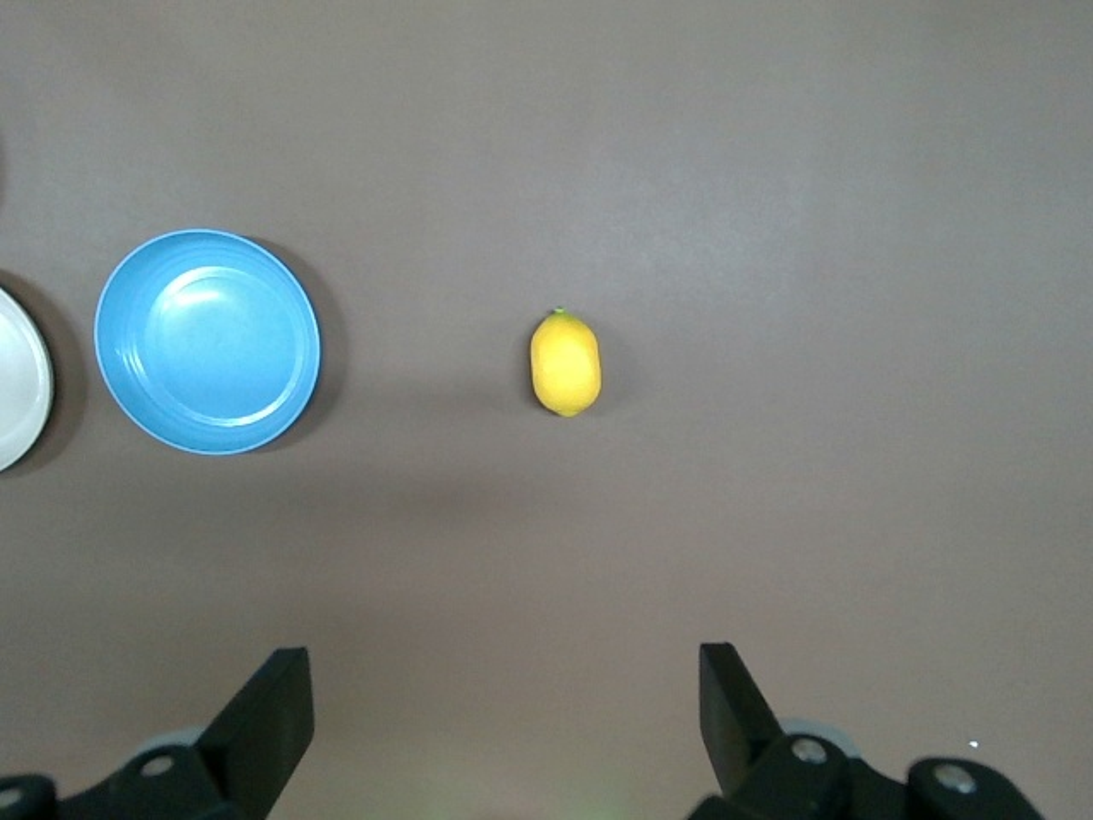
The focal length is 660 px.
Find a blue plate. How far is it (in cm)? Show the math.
Location: (207, 328)
Edges: (96, 341), (320, 341)
Size in the image = 320 - 96 = 224 px
Actual size ≈ 19.8 cm
Depth = focal length · actual size / size in the image = 660 · 19.8 / 224 = 58.3 cm
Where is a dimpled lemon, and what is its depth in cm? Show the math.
Location: (564, 342)
Edges: (561, 308), (569, 415)
Size in the image = √((569 - 561)² + (415 - 308)²) = 107 px
Actual size ≈ 9.2 cm
Depth = focal length · actual size / size in the image = 660 · 9.2 / 107 = 56.7 cm
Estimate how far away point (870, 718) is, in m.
0.656
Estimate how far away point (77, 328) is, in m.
0.600
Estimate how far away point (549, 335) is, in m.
0.544
